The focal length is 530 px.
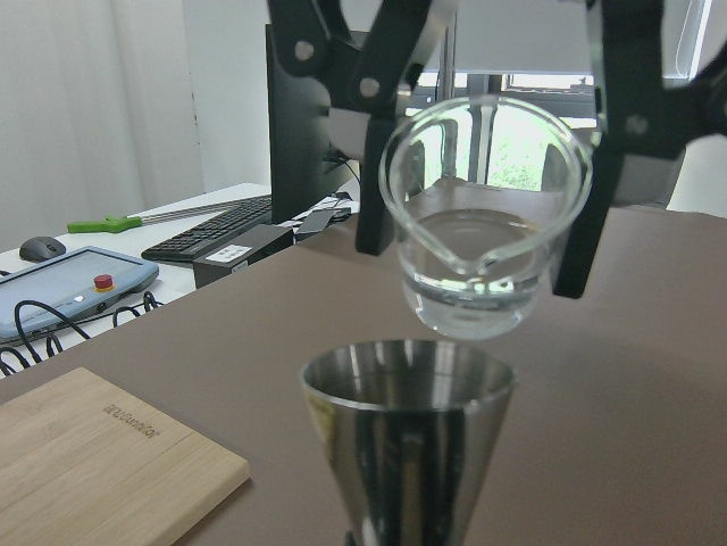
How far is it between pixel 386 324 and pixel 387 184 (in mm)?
522

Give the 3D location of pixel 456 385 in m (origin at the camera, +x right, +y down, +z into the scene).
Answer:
(0.024, 0.028, 0.138)

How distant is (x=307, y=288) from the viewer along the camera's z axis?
745 millimetres

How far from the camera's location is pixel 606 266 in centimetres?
82.0

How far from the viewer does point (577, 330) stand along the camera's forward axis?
63.7 cm

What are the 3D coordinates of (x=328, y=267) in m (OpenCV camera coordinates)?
(-0.055, -0.013, 0.814)

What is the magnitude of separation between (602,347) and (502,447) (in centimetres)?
22.4

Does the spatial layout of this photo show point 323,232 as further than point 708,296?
Yes

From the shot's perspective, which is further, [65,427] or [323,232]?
[323,232]

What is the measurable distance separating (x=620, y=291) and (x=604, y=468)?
370 mm

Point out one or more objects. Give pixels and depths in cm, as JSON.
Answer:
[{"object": "cup", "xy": [489, 243], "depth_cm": 12.8}]

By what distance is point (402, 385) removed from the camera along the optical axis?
0.136 meters

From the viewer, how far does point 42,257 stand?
108.3 centimetres

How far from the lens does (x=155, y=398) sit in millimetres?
512

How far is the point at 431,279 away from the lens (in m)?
0.130

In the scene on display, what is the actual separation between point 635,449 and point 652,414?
0.060 metres

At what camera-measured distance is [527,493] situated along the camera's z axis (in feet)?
1.331
